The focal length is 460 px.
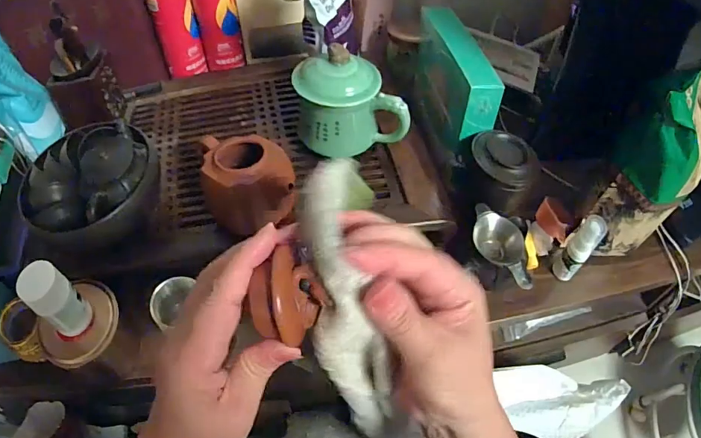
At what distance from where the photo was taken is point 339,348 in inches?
9.39

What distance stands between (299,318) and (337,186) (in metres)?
0.086

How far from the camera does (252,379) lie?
227mm

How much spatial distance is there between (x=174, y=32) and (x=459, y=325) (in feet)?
1.989

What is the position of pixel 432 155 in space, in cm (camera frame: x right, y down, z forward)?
(12.0, -9.1, 65.3)

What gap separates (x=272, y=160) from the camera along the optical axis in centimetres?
44.1

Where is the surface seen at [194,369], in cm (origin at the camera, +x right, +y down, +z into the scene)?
(-7.6, 7.4, 20.9)

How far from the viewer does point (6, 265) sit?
446 mm

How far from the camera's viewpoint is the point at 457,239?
21.88 inches

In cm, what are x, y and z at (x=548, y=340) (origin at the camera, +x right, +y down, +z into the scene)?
(36.2, 20.0, 75.0)

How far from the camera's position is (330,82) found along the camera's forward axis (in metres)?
0.468

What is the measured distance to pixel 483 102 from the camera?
49.7cm

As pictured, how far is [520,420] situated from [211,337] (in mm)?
548

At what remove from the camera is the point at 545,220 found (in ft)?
1.827

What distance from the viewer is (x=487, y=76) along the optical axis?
0.490 meters
